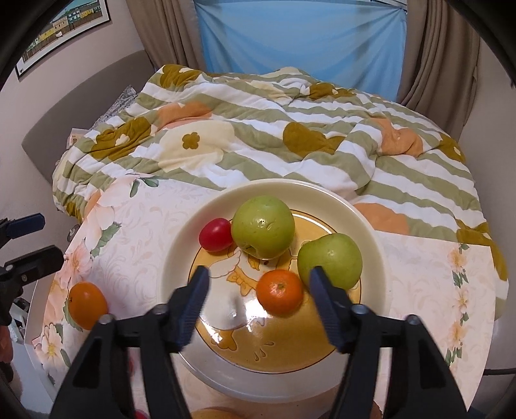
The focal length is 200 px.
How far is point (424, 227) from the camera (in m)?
0.32
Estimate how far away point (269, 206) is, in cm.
16.2
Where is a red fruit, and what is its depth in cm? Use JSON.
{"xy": [215, 238], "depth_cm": 17.9}
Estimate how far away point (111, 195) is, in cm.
27.4
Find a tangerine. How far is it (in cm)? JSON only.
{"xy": [280, 288], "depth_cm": 14.0}
